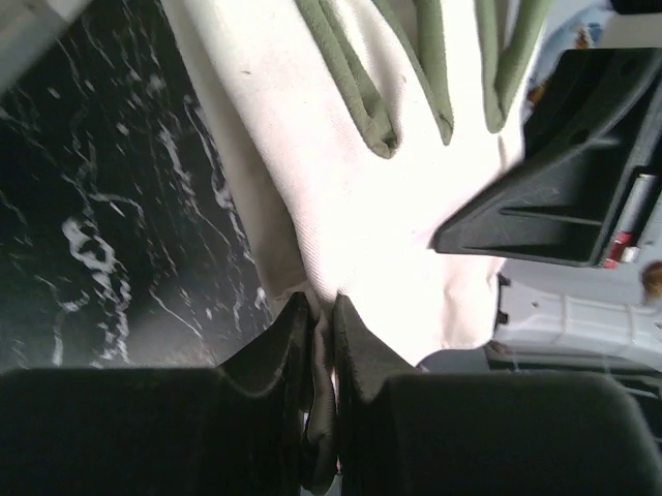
depth at the point at (182,194)	34.8 centimeters.
camera-to-point at (290,100) distance	10.3 centimeters.
camera proximity the point at (591,192) vs the point at (44,199)	The point at (591,192).
farther target (the point at (37,290), the point at (524,258))	The point at (37,290).
estimated depth of the point at (636,82)	16.7 centimeters.
